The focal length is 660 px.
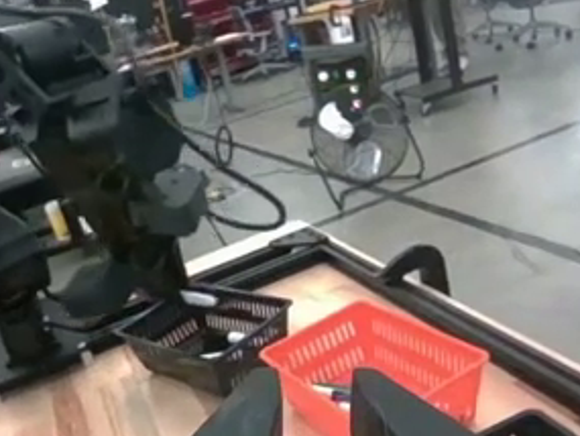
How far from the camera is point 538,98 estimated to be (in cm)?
466.7

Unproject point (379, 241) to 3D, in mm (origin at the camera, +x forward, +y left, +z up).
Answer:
(3072, -406, -113)

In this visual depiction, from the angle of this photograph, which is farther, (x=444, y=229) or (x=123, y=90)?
(x=444, y=229)

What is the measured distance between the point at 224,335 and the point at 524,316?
174.7cm

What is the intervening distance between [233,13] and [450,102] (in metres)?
1.76

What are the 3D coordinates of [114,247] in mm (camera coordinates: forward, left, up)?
(561, 151, -26)

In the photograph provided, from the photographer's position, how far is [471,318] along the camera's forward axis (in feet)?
1.96

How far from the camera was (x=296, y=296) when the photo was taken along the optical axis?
0.76 metres

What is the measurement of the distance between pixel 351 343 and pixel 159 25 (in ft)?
15.32

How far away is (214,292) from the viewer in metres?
0.70

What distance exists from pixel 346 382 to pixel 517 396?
0.14 m

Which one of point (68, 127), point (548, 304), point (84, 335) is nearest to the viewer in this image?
point (68, 127)

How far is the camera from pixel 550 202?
3.05m

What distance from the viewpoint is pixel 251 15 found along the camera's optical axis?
199.00 inches

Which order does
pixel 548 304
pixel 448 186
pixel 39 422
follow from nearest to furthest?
pixel 39 422 → pixel 548 304 → pixel 448 186

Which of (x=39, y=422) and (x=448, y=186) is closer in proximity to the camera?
(x=39, y=422)

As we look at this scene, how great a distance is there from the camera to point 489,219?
3.03 meters

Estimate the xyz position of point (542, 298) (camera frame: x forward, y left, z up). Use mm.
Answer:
(2300, -861, -280)

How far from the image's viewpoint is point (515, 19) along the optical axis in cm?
574.0

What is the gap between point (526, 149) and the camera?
3.77 metres

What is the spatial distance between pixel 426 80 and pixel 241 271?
4607 millimetres

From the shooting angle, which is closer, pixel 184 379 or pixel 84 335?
pixel 184 379

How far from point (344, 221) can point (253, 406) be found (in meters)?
3.35
